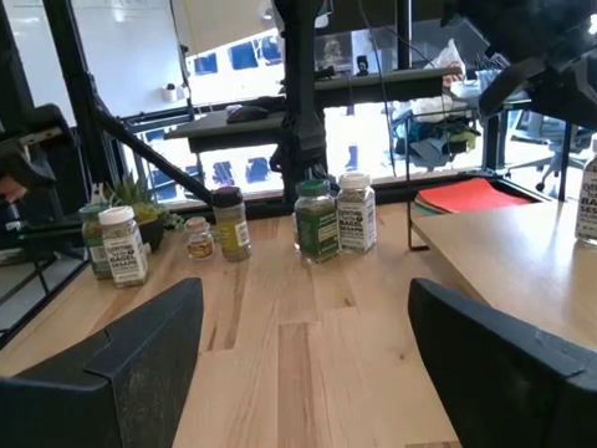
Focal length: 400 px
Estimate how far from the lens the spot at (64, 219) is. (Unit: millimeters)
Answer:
Roughly 785 millimeters.
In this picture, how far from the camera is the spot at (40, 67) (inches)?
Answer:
It's roughly 88.5 inches from the lens.
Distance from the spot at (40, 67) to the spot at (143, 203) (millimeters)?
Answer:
Roughly 2208 millimeters.
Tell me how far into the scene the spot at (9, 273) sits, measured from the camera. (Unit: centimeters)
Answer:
Its depth is about 263.5 centimeters.
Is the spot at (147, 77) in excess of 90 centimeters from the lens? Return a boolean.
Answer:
true
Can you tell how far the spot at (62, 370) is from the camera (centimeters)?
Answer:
5.7 centimeters from the camera.
